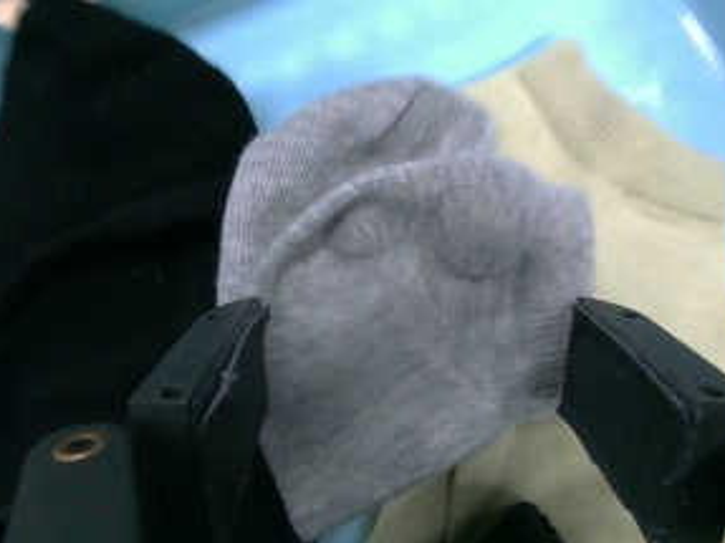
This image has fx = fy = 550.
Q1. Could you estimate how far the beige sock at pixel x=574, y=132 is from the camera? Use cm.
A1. ~14 cm

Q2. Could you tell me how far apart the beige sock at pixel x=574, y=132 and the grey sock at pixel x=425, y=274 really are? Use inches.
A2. ~3 in

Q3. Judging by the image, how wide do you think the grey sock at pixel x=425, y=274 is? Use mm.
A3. ~60 mm

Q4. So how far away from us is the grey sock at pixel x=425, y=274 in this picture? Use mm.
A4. ~90 mm

